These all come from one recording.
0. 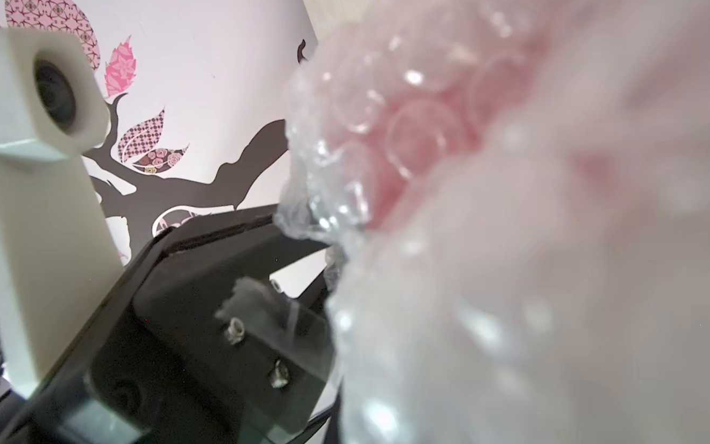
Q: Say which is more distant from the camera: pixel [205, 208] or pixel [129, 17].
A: I think pixel [205, 208].
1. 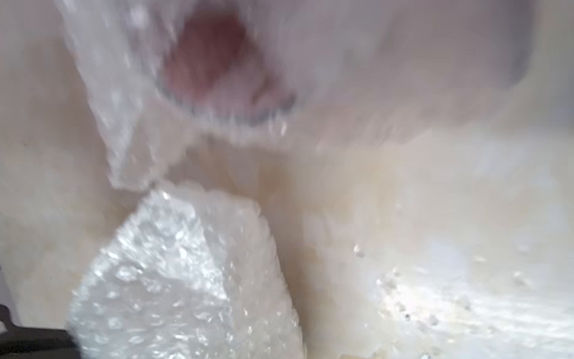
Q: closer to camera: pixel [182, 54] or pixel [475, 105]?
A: The nearer one is pixel [182, 54].
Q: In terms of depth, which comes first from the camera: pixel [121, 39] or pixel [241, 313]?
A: The closer one is pixel [121, 39].
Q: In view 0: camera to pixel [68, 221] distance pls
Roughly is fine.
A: It's about 11 cm away.
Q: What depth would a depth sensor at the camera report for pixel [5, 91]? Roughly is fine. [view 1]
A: 38 cm from the camera.
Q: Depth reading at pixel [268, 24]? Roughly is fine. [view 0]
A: It's about 52 cm away.
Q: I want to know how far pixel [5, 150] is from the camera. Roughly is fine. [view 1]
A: Estimated at 42 cm.
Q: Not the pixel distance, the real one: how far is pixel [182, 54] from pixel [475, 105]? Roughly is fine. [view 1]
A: Approximately 10 cm.
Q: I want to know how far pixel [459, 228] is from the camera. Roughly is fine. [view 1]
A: 16 cm.
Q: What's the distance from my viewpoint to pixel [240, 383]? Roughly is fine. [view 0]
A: Roughly 11 cm.
